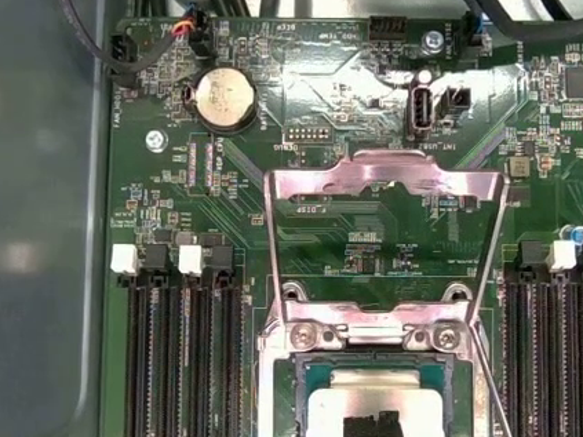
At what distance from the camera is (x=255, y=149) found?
18.8 centimetres

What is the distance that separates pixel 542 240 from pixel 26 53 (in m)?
0.164

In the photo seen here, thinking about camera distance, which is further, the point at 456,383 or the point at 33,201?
the point at 456,383

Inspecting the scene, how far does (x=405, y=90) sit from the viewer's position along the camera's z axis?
186mm

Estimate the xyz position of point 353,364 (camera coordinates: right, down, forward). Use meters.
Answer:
(0.020, 0.047, 0.175)

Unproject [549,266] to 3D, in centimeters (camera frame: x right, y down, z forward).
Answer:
(8.0, 1.5, 16.4)

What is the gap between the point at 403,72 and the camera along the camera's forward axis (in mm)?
186

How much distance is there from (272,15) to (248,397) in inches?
5.36

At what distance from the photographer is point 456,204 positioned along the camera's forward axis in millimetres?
178

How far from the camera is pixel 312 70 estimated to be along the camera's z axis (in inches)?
7.43

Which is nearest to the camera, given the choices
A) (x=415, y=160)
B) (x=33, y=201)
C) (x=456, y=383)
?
(x=415, y=160)

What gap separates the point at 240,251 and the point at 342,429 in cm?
6.6

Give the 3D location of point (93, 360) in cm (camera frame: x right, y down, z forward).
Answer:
(-6.4, 4.6, 18.2)

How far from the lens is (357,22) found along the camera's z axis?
189 mm

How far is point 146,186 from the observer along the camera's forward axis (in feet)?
0.624

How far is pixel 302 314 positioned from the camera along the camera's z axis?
0.178 m

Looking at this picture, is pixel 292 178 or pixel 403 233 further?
pixel 403 233

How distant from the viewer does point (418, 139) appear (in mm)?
184

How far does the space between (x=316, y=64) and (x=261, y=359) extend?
0.101 metres

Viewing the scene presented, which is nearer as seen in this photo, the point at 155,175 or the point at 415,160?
the point at 415,160

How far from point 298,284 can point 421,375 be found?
49 mm

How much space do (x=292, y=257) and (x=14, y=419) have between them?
90mm

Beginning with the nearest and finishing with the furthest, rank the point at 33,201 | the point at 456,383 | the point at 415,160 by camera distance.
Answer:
the point at 415,160
the point at 33,201
the point at 456,383
